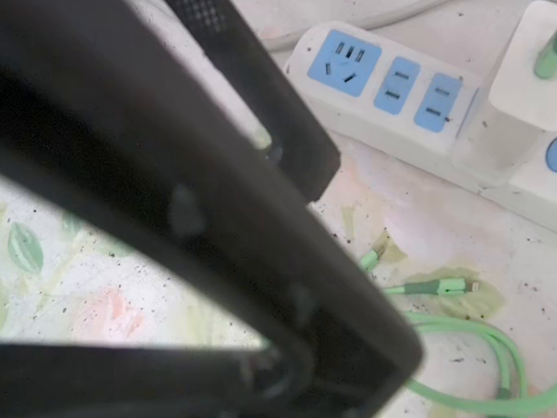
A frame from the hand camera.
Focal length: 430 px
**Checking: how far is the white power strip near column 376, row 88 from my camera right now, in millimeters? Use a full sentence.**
The white power strip near column 376, row 88 appears at a camera distance of 243 millimeters.

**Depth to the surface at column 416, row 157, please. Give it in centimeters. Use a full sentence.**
The distance from the camera to the surface at column 416, row 157 is 24.6 centimeters.

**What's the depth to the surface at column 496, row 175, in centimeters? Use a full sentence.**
Relative to the camera, the surface at column 496, row 175 sits at a depth of 21.5 centimeters.

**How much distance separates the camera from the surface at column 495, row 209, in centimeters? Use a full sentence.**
From the lens, the surface at column 495, row 209 is about 24.4 centimeters away.

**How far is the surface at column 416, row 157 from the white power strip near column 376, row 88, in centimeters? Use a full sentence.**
From the surface at column 416, row 157 to the white power strip near column 376, row 88 it is 4.3 centimeters.

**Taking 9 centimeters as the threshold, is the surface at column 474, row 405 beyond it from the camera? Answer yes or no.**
Yes

